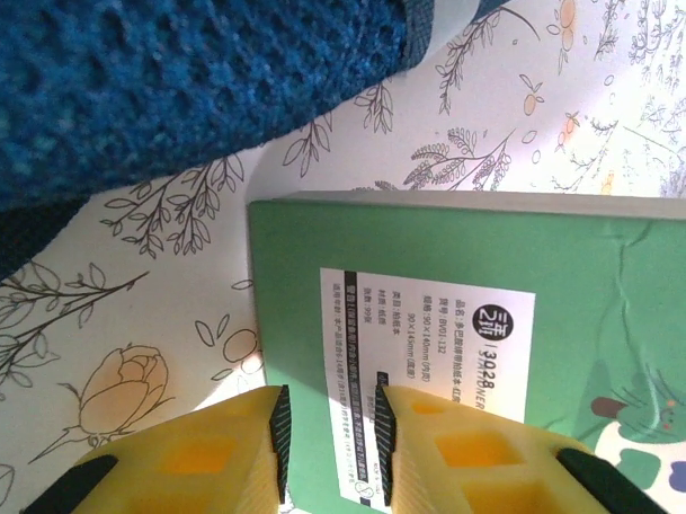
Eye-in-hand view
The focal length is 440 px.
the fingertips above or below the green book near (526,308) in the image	below
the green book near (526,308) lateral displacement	right 0.03 m
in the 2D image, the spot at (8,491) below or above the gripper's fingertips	below
